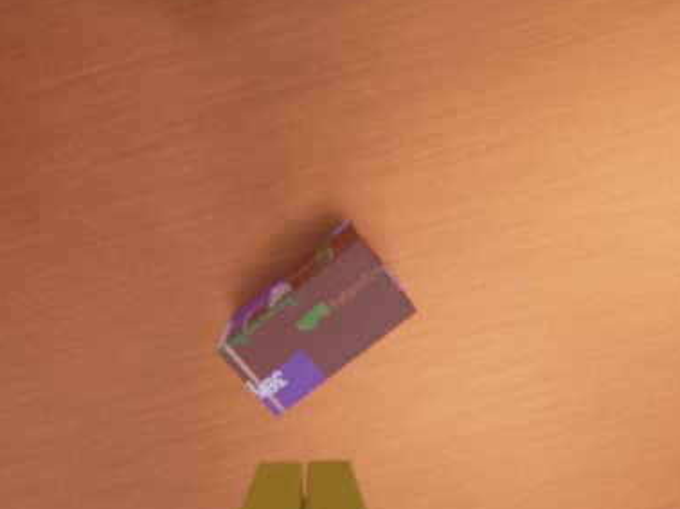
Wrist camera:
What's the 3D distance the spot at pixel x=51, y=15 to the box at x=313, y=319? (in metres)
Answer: 0.162 m
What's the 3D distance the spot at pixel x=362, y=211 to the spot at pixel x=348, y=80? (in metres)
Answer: 0.055 m
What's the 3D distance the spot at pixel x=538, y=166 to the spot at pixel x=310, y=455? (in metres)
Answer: 0.170 m
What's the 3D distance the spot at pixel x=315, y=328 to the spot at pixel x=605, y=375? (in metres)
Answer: 0.153 m
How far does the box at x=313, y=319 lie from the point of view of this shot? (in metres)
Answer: 0.224 m
